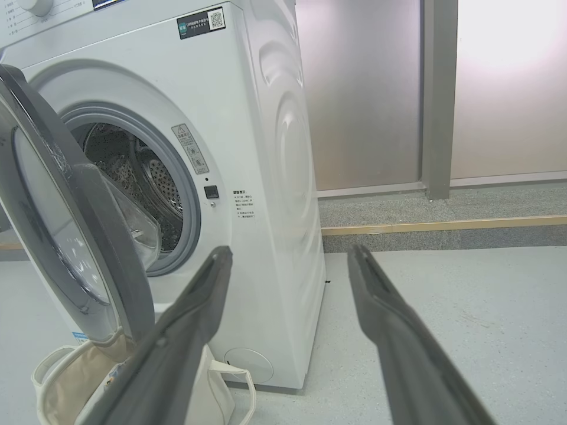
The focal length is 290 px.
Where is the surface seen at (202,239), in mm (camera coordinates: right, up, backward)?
(-152, -50, -547)

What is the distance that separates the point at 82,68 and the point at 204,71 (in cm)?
21.9

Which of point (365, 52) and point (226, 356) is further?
point (365, 52)

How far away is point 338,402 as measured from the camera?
24.13 inches

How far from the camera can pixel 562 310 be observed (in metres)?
0.728

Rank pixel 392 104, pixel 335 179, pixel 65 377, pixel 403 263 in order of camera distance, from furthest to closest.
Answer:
pixel 335 179 > pixel 392 104 > pixel 403 263 > pixel 65 377

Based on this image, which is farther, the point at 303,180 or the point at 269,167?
the point at 303,180

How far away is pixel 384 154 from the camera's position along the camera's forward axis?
132.8 cm

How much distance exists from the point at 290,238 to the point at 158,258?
0.875ft

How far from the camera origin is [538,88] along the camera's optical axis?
1085 millimetres

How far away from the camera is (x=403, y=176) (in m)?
1.351

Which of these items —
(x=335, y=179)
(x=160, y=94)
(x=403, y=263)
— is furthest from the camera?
(x=335, y=179)

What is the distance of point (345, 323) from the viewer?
2.717 ft

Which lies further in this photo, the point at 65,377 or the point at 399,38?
the point at 399,38

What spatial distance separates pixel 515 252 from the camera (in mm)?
1004

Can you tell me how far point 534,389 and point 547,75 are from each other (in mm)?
1151

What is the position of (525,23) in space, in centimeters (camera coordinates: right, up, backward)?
(90.5, 70.6, -101.3)

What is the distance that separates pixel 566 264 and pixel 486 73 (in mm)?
764

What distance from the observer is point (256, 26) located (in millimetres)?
453

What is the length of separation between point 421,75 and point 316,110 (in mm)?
452

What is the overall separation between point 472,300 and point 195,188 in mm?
834

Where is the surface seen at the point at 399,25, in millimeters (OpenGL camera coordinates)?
(457, 742, -1115)

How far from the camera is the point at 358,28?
3.764ft
